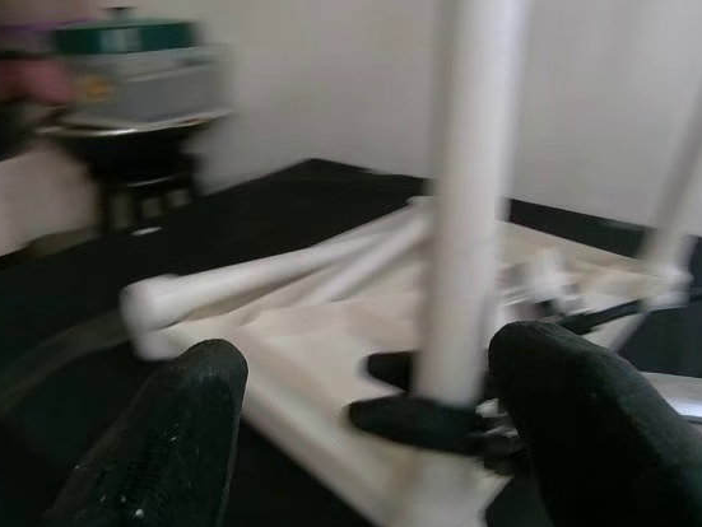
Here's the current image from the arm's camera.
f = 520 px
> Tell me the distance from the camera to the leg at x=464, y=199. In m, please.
0.229 m
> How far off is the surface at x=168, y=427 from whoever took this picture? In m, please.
0.068 m
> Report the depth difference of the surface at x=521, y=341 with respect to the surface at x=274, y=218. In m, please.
-0.712 m
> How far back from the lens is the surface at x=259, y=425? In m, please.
0.430 m
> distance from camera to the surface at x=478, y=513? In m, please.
0.299 m
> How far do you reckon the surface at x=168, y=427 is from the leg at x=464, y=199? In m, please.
0.184 m
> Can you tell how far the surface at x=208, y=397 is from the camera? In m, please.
0.079 m
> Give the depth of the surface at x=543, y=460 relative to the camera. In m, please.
0.082 m
